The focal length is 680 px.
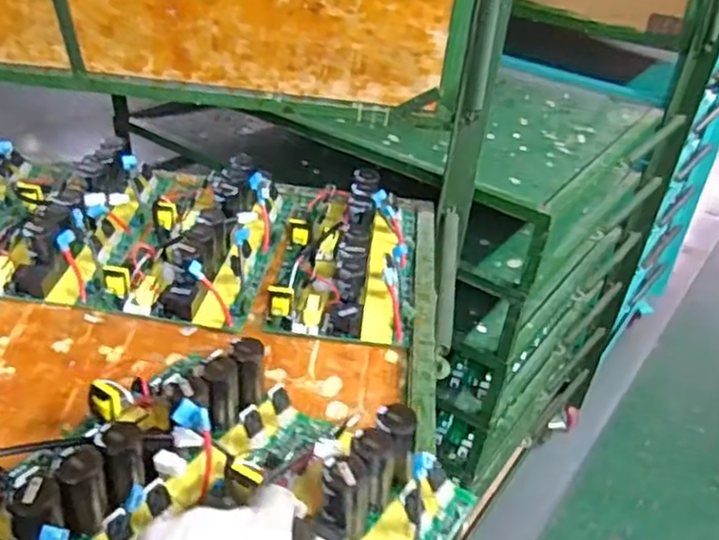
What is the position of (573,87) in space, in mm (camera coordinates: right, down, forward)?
(410, -350, 1310)

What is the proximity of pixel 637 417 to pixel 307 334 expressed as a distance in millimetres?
1470

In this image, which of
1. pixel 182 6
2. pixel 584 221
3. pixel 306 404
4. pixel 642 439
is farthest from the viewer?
pixel 642 439

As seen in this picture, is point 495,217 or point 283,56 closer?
point 283,56

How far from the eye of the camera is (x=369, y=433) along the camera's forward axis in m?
0.45

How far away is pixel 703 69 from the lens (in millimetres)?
1186

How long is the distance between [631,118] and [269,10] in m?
0.76

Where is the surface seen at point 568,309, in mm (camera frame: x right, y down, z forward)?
(395, 75, 1291)

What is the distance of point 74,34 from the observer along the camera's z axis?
742 mm

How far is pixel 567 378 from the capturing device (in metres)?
1.57

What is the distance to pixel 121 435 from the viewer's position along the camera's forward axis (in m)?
0.45

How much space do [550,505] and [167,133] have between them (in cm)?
115.5

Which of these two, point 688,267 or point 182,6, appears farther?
point 688,267

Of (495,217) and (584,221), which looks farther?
(584,221)

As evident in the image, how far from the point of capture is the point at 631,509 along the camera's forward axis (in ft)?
5.10

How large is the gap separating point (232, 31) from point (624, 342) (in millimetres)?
1706

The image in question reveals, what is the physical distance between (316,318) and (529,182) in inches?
17.26

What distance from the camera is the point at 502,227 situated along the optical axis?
101.5cm

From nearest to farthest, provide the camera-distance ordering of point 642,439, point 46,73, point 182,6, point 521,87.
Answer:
point 182,6 < point 46,73 < point 521,87 < point 642,439

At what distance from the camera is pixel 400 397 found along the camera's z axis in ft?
1.93

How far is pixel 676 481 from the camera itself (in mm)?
1650

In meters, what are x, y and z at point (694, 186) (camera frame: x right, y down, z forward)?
(0.907, -0.225, 1.846)

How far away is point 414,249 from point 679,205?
1378 mm
